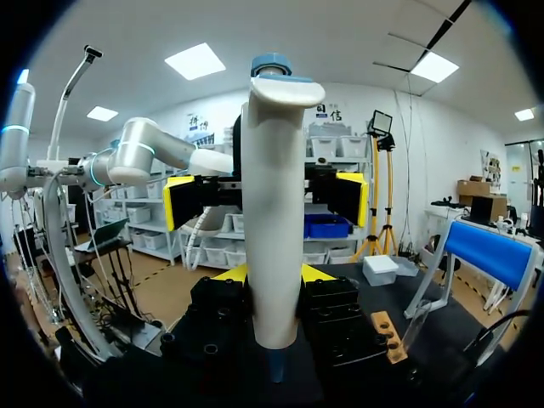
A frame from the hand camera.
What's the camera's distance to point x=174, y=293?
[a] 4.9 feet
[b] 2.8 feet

[a] 4.9 feet

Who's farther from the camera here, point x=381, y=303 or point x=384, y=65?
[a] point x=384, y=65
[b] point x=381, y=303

[a] point x=384, y=65

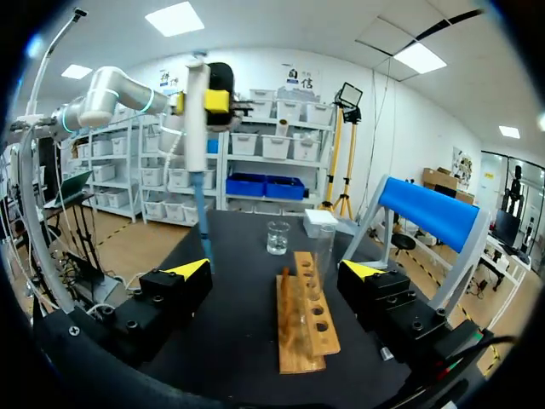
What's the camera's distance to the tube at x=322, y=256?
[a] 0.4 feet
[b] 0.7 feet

[b] 0.7 feet

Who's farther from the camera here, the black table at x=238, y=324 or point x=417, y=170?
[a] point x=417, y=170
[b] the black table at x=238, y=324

[a] point x=417, y=170

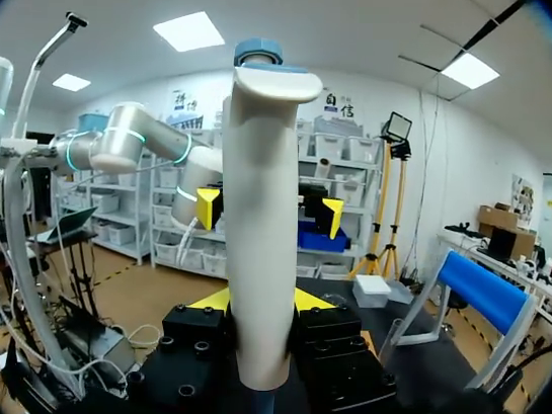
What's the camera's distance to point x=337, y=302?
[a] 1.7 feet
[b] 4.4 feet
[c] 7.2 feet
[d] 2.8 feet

[a] 1.7 feet

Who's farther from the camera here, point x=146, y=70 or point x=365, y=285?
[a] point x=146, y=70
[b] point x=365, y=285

[a] point x=146, y=70

